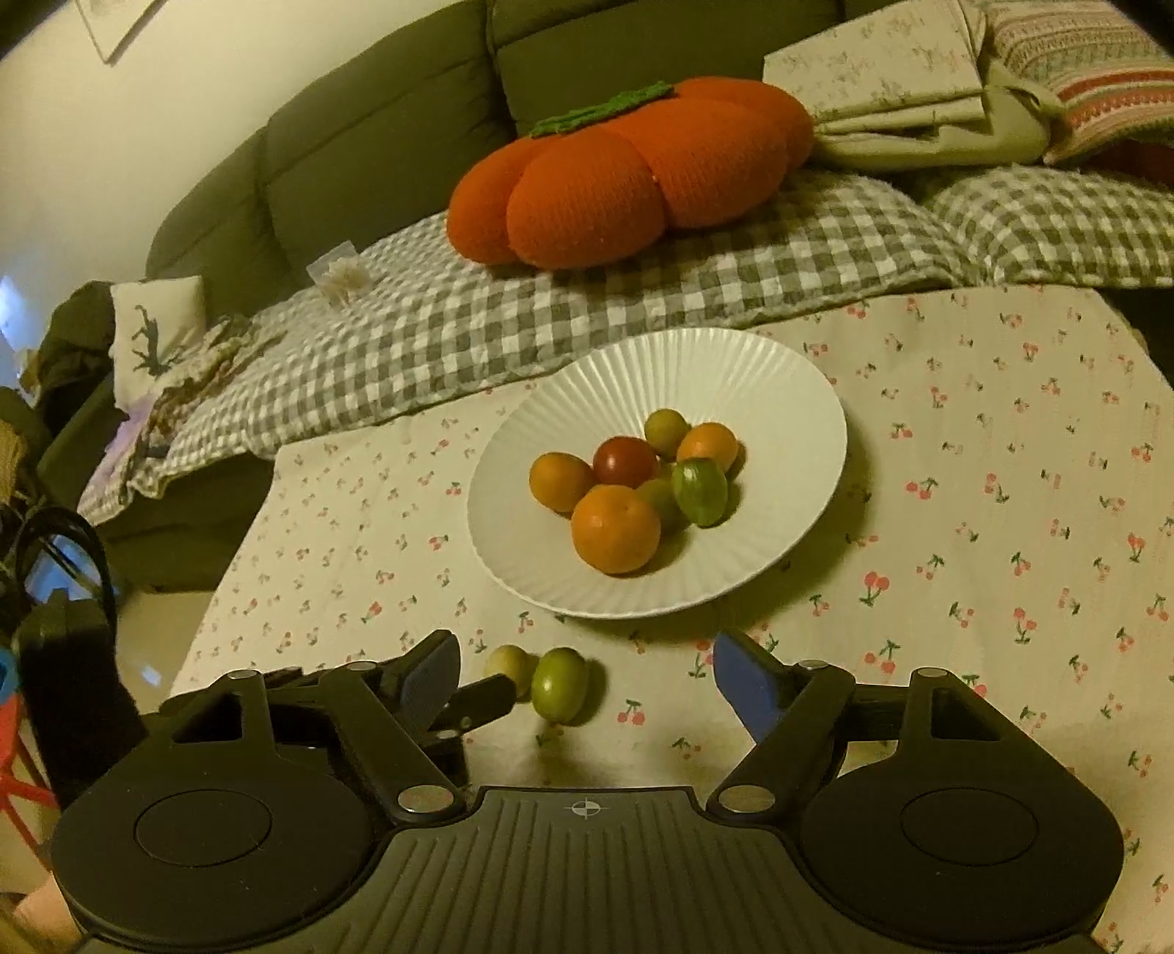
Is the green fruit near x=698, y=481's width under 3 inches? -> yes
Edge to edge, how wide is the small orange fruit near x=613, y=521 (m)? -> 0.04 metres
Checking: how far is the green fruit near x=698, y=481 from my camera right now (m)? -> 0.26 metres
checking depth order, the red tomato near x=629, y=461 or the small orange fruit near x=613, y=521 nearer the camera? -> the small orange fruit
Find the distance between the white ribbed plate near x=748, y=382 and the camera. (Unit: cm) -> 31 centimetres
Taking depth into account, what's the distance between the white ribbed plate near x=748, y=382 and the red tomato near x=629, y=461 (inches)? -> 3 inches
